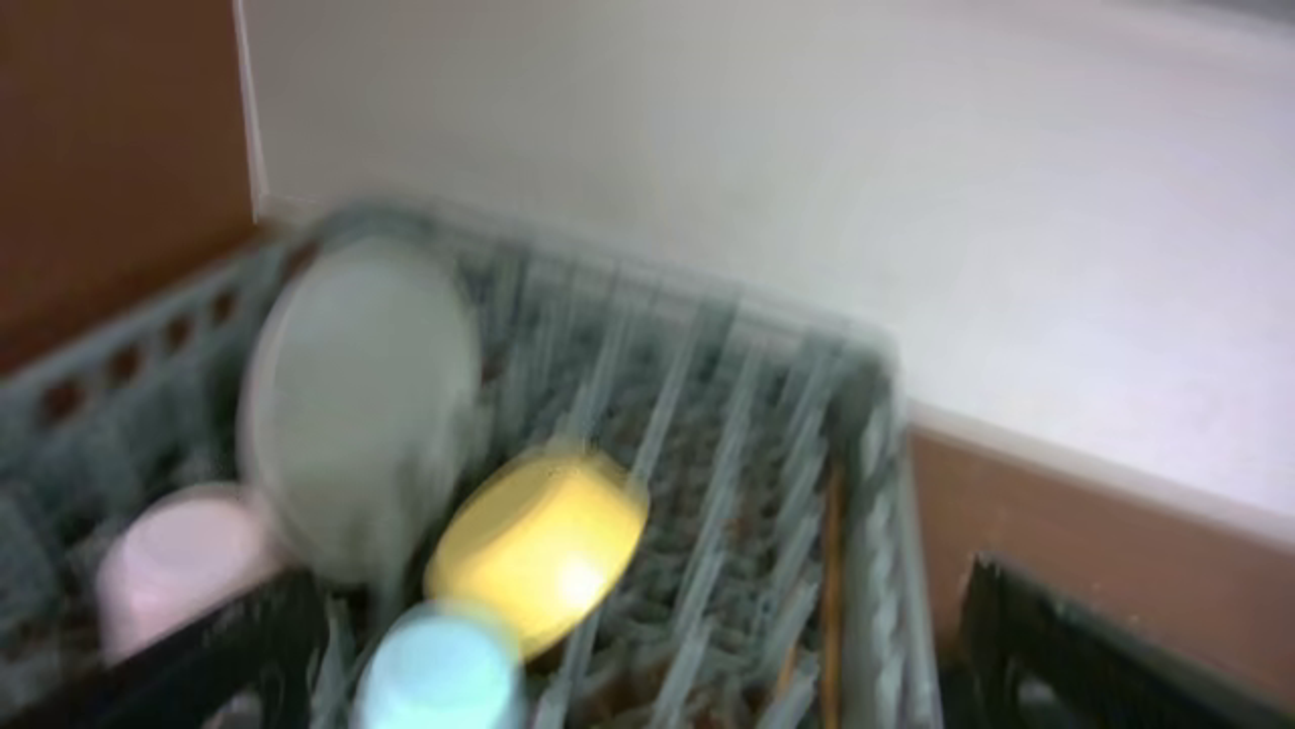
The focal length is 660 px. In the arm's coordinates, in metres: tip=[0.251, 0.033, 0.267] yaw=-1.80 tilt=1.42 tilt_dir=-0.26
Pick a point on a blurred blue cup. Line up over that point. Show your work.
Blurred blue cup: at (436, 669)
Where the gripper would land: below the picture
Gap right in the picture ≈ -0.046 m
Gap up in the picture ≈ 0.080 m
Picture right, in the arm's axes = (cos(yaw), sin(yaw)) = (cos(-1.80), sin(-1.80)) = (-0.227, -0.974)
Picture up, in the arm's axes = (-sin(yaw), cos(yaw)) = (0.974, -0.227)
Move = gap right × picture right + gap up × picture up = -0.046 × (-0.227, -0.974) + 0.080 × (0.974, -0.227) = (0.088, 0.027) m
Goal = tip + move = (0.251, 0.033) + (0.088, 0.027) = (0.339, 0.060) m
Distance to move = √(0.088² + 0.027²) = 0.092 m
Lined up already (within 0.02 m)? 0.092 ≥ 0.02, so no
